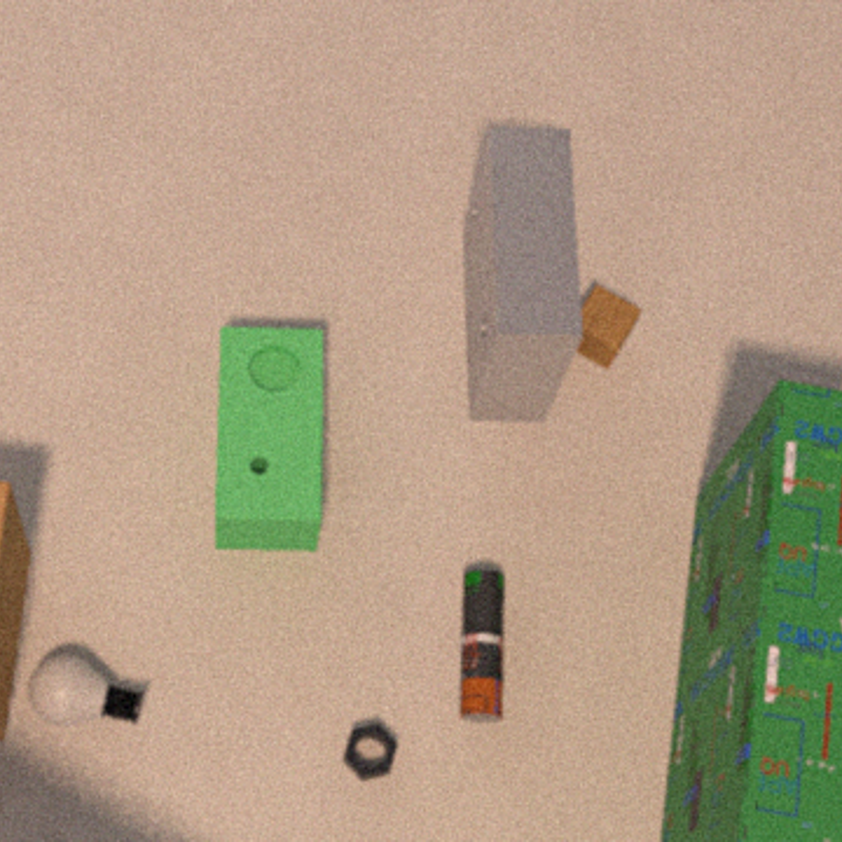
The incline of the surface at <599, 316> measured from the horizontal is 0°.
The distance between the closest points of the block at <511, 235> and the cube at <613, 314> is 8 millimetres.
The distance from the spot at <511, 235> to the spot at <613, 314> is 71 millimetres.
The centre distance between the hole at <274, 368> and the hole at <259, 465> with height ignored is 36 millimetres.
